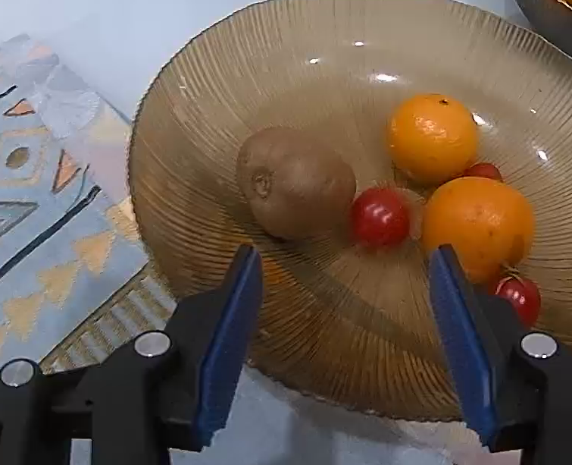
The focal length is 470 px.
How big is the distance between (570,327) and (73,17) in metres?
0.463

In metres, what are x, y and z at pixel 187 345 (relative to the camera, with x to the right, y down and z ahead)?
(-0.019, 0.022, 0.088)

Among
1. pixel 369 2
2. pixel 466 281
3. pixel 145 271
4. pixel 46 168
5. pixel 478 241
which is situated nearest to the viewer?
pixel 466 281

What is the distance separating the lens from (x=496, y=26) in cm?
27.0

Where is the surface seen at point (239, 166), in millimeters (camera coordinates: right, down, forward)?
(-24, -33, 237)

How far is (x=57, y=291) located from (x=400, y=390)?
17.0cm

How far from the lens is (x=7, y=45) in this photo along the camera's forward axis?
350mm

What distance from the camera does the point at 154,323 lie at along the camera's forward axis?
0.702ft

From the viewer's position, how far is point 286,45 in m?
0.278

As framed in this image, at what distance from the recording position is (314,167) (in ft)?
0.728

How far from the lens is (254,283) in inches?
4.54

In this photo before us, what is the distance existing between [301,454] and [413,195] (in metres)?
0.161

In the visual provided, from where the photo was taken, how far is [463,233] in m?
0.203

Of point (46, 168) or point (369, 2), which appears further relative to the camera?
point (369, 2)

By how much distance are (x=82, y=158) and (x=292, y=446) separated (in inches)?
7.88

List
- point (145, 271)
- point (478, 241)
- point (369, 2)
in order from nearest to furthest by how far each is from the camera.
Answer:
point (478, 241), point (145, 271), point (369, 2)

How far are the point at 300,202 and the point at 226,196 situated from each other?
4.9cm

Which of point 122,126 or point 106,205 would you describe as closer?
point 106,205

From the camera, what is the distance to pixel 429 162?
0.825 ft

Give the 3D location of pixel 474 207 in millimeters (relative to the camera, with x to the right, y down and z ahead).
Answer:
(86, -10, 204)

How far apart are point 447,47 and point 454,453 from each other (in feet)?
0.826

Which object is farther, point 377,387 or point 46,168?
point 46,168

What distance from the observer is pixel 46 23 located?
0.379 m
